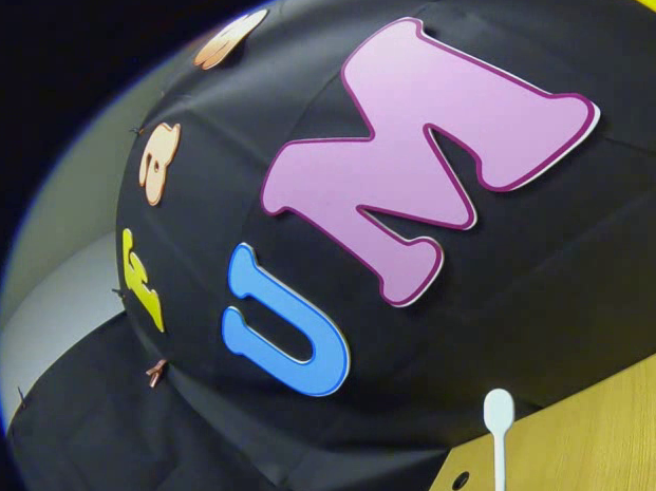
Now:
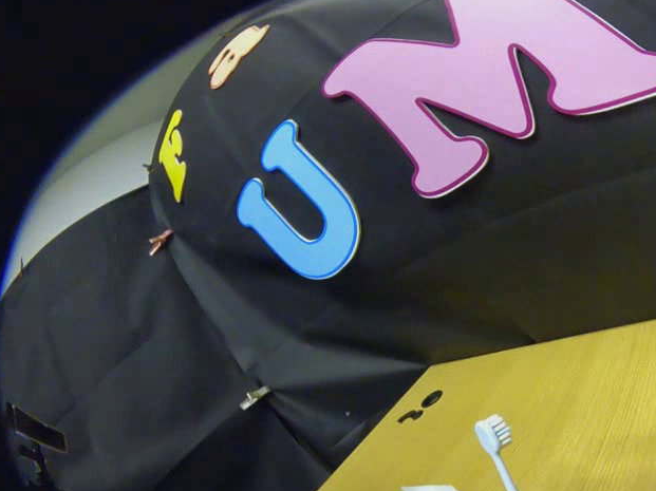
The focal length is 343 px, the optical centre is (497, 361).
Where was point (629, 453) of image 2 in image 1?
out of view
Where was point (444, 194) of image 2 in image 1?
[414, 301]
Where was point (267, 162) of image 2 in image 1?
[237, 289]
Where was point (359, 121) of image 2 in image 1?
[310, 238]
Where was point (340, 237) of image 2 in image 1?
[331, 355]
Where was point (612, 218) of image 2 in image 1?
[573, 282]
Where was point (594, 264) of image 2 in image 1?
[571, 327]
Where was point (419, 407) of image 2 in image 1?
[451, 490]
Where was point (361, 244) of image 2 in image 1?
[353, 359]
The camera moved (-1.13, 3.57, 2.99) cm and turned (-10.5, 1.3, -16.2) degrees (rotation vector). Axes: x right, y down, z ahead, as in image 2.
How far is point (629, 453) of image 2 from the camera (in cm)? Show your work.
In image 1: out of view, so can't triangulate
Depth ~ 29.5 cm
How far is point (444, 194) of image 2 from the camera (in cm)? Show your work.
In image 1: (414, 301)
Lens distortion: too large to triangulate
Depth ~ 38.5 cm
